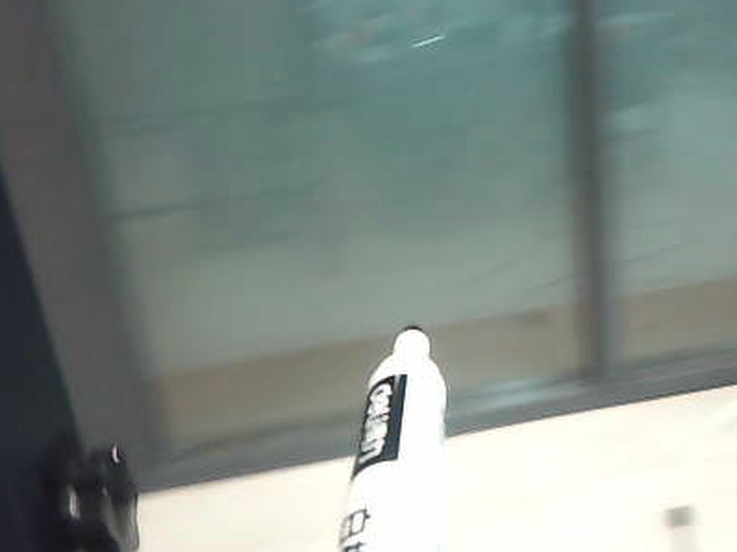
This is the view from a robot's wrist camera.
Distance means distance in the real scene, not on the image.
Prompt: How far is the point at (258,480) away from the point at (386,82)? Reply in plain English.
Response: The distance is about 2.9 feet.

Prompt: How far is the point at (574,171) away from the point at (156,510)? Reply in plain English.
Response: The distance is about 3.7 feet.

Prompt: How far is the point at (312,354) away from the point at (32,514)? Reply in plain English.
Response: The distance is about 5.7 feet.

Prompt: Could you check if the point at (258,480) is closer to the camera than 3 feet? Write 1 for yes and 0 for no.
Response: 0

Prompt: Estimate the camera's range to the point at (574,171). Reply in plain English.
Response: 5.9 feet, roughly.

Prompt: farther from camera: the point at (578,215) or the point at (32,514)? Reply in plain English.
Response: Farther: the point at (578,215)

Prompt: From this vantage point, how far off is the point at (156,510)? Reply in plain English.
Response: I'd say 5.8 feet.

